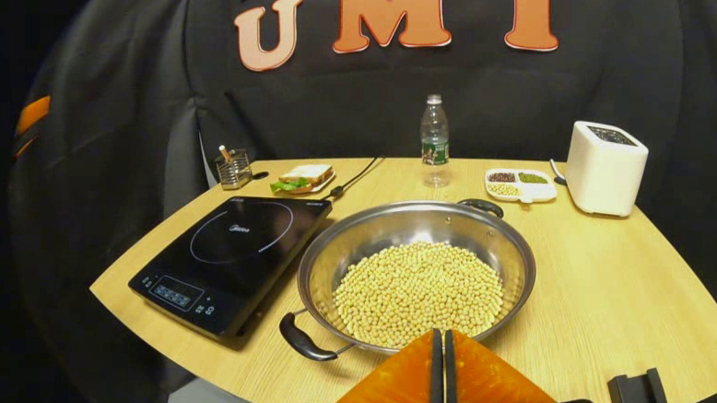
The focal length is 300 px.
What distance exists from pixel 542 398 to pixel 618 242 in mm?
454

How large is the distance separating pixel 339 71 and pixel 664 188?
1.152m

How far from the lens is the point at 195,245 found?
0.452 meters

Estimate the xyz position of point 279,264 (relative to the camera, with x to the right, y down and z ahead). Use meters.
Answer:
(-0.114, 0.096, 0.397)

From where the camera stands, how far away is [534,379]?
0.200 m

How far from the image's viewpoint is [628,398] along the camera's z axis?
120mm

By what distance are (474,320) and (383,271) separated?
0.469 ft

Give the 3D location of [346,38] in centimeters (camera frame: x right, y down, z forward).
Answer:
(-7.3, -56.9, 79.9)

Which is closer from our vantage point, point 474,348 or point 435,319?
point 474,348

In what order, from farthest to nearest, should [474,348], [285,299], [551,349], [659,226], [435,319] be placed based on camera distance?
[659,226]
[285,299]
[435,319]
[551,349]
[474,348]

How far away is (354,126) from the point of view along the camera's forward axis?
37.02 inches

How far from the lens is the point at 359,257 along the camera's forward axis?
410mm

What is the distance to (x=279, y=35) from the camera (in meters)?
0.863

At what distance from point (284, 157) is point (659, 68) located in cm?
134.0

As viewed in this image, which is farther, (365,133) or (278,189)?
(365,133)

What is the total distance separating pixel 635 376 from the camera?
141mm

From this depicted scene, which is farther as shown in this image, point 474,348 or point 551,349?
point 551,349

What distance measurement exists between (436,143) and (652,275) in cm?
50.6

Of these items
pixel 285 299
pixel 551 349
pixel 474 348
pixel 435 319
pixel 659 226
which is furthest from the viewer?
pixel 659 226

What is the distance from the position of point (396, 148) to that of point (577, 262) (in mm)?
693

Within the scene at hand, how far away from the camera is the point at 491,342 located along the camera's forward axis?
0.849 ft

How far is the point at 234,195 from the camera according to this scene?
746 millimetres

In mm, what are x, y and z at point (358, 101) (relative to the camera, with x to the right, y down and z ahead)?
(-13, -354, 895)
